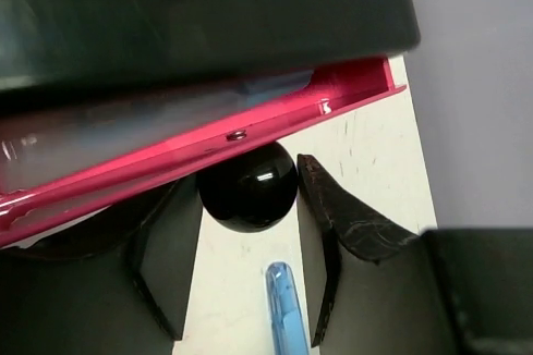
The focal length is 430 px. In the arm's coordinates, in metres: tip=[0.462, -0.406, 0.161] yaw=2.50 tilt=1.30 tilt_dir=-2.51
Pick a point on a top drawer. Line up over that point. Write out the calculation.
Top drawer: at (185, 160)
Where the gripper would land: (248, 163)
Gap right in the image: about -0.029 m
Gap up in the image: about -0.003 m
Image right, in the arm's axes = (cos(yaw), sin(yaw)) = (cos(2.50), sin(2.50)) = (-0.801, 0.598)
Image up, in the arm's axes = (-sin(yaw), cos(yaw)) = (-0.598, -0.801)
Move = gap right * image right + gap up * image up = -0.029 * (-0.801, 0.598) + (-0.003) * (-0.598, -0.801) = (0.025, -0.015) m
New position = tip + move = (0.462, -0.406) + (0.025, -0.015) = (0.487, -0.421) m
Length of the move = sqrt(0.025^2 + (-0.015)^2) = 0.029 m
Lined up already (within 0.02 m)? 0.029 >= 0.02, so no
